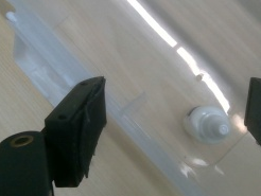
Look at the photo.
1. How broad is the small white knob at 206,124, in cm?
4.3
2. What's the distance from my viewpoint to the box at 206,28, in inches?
9.6
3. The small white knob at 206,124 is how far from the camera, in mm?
228
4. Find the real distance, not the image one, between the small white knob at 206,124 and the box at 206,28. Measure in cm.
9.9
